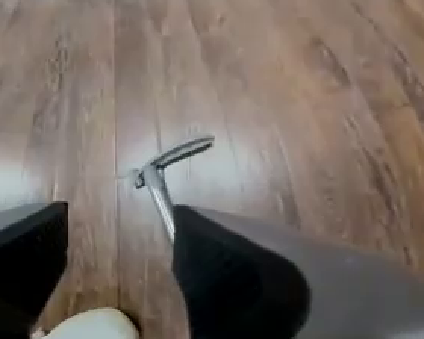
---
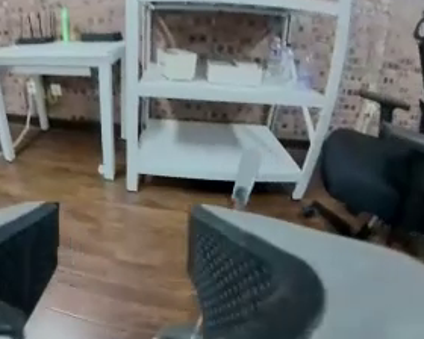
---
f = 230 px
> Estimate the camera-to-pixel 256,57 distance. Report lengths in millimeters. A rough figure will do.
Pixel 256,57 sits about 1547 mm away.
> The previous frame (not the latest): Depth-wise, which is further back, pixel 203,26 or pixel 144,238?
Looks like pixel 203,26.
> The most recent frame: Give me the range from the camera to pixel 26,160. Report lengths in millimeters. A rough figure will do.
I'd say 1209 mm.
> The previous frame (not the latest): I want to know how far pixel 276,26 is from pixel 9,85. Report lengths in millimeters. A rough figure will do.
It's about 554 mm.
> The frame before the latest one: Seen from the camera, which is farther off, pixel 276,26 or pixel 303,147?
Pixel 276,26 is the more distant one.
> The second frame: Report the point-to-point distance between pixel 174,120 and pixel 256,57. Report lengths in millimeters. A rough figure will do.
The distance is about 737 mm.
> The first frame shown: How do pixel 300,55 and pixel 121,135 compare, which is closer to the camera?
Pixel 121,135 is closest.
